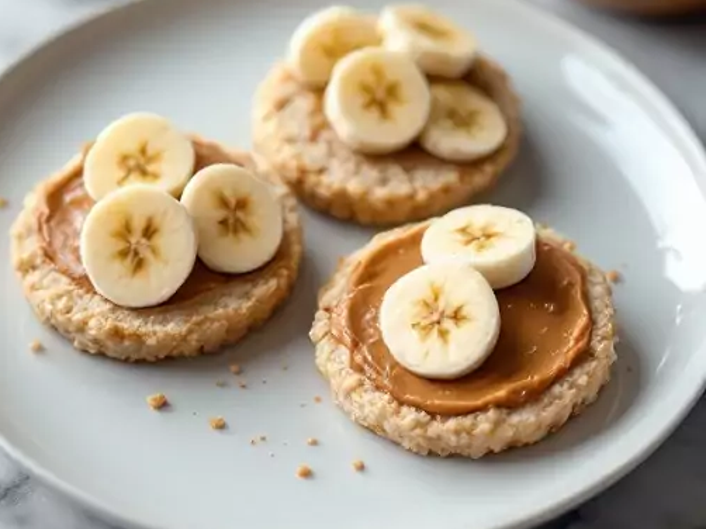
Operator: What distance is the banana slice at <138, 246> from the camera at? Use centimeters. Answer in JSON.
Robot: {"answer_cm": 71.9}
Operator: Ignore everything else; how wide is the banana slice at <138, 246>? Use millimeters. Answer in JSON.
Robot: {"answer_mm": 33}
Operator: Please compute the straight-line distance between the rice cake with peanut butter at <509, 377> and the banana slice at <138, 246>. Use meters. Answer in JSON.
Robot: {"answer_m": 0.111}
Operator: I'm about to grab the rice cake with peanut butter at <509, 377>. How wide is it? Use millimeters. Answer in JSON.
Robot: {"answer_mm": 83}
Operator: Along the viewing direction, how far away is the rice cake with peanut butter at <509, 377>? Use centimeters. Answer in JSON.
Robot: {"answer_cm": 69.9}
